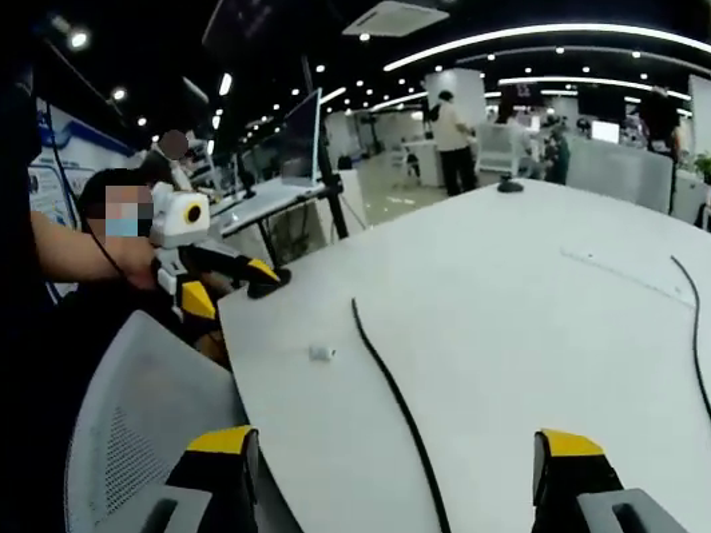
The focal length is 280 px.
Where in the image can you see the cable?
(413, 428)

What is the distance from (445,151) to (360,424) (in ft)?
12.116

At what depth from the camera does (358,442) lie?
0.744ft

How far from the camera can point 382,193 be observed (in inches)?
179.38

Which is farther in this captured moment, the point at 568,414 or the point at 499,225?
the point at 499,225

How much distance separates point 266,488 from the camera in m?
0.204

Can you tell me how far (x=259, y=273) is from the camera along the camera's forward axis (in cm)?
34.4

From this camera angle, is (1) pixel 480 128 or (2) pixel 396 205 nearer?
(1) pixel 480 128

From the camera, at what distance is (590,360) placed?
0.730 feet

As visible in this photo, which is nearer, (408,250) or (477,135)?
(408,250)

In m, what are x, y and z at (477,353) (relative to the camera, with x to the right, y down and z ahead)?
(0.139, 0.098, 0.290)

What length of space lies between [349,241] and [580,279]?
526 millimetres

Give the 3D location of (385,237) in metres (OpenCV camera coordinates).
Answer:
(0.072, -0.071, 0.678)

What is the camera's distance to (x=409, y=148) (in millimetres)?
4371

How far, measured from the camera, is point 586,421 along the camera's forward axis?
165mm

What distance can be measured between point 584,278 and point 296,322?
18.95 inches

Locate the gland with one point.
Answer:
(321,351)

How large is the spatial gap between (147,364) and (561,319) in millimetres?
507

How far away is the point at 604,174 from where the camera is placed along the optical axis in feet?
2.366
